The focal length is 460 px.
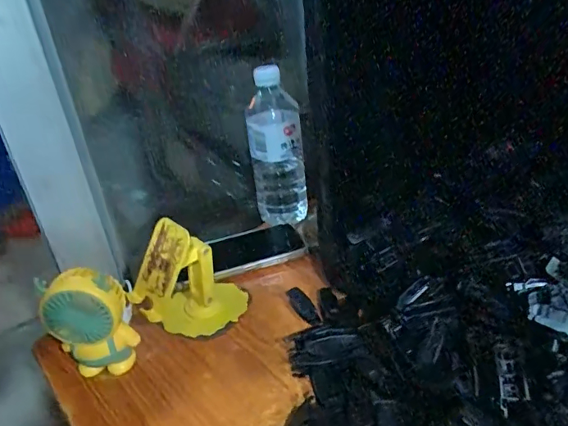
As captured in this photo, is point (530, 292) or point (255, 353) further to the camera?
point (255, 353)

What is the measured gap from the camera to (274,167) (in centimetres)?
61.4

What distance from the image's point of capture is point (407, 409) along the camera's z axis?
32.5 cm

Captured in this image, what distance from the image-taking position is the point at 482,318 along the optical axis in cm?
34.3

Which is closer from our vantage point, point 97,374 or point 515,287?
point 515,287

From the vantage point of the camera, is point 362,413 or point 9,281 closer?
point 362,413

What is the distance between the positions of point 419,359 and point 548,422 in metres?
0.10

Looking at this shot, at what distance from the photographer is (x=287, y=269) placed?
55.0cm

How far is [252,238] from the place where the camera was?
62.8cm

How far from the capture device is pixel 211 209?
807 millimetres

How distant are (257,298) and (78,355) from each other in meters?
0.19

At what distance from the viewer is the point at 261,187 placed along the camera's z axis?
64.5 centimetres

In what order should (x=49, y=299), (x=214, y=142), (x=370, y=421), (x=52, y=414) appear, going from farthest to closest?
(x=52, y=414) → (x=214, y=142) → (x=49, y=299) → (x=370, y=421)

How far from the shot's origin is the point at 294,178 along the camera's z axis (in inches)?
24.49

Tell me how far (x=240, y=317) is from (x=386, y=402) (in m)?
0.20

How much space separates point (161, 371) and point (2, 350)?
1311mm

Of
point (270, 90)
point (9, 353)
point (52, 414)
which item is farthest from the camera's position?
point (9, 353)

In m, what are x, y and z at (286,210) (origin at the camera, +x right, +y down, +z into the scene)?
(0.003, -0.003, 0.646)

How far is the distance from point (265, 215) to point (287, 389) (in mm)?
302

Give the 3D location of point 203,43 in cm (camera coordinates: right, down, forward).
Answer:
(-6.1, -12.8, 34.7)

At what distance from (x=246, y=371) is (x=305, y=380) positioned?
0.192 ft

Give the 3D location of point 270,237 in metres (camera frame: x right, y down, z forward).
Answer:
(-0.018, 0.033, 0.637)

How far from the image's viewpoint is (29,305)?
1.52 m
